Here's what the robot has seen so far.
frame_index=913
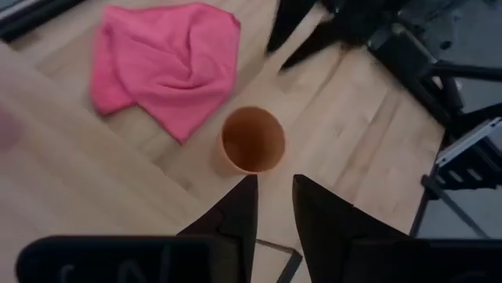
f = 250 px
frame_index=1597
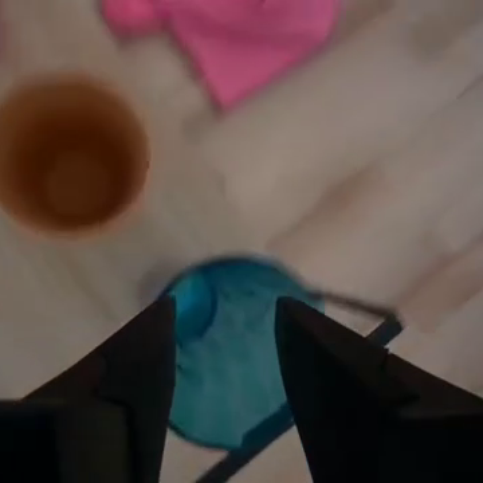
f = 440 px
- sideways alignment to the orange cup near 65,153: Left 105 millimeters.
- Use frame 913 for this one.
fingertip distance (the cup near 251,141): 293 millimeters.
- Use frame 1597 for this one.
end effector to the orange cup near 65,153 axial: 239 millimeters.
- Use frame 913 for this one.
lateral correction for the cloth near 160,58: Left 158 millimeters.
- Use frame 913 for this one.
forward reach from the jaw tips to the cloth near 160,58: 327 millimeters.
